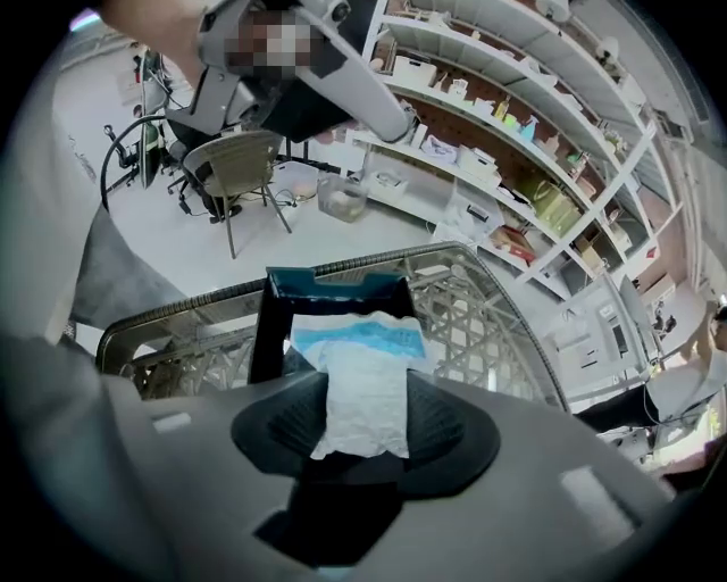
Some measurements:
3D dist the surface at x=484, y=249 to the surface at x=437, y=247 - 5.6ft
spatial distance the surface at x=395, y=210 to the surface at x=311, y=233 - 2.7ft
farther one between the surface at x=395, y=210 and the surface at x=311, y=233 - the surface at x=395, y=210
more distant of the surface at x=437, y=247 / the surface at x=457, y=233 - the surface at x=457, y=233
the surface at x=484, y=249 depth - 5.1ft
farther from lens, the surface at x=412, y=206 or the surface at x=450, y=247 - the surface at x=412, y=206
